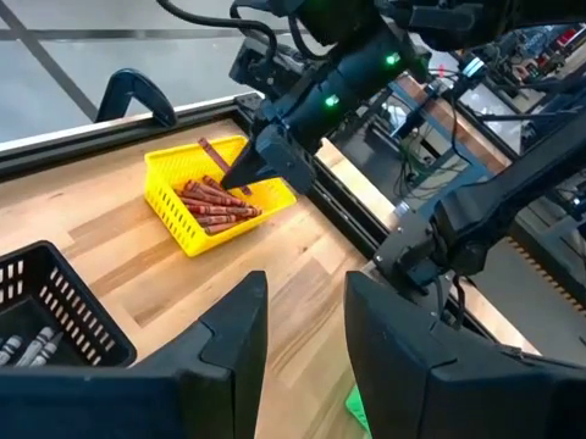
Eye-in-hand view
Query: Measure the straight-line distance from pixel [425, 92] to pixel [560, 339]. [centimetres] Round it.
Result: 234 cm
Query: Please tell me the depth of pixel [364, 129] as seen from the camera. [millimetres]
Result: 2612 mm
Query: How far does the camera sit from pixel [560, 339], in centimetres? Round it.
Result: 281 cm
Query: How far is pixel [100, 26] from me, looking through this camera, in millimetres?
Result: 2078 mm
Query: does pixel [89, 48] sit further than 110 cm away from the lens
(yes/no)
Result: yes
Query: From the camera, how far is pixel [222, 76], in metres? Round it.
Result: 2.45 m
